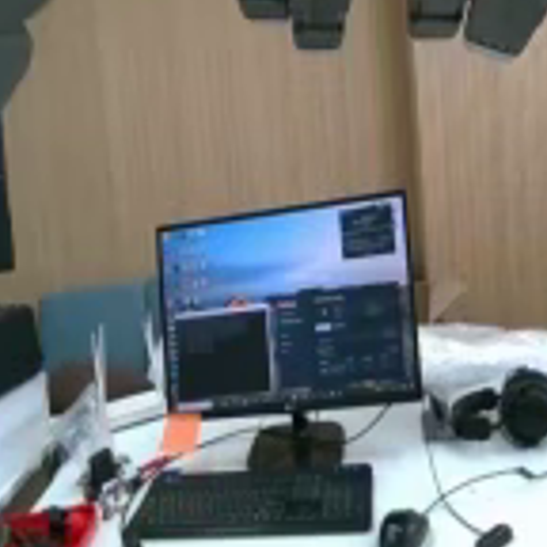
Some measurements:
As far as I can tell, the spot at x=472, y=366 is 1.09 m from the camera.
The depth of the spot at x=385, y=157 is 2.69 m.
Along the camera's viewing axis, the spot at x=412, y=332 is 1.03 m out.
The distance from the camera to the spot at x=24, y=131 is 2.76 m.
Between the spot at x=100, y=389 and the spot at x=545, y=233, the object deeper in the scene is the spot at x=545, y=233.
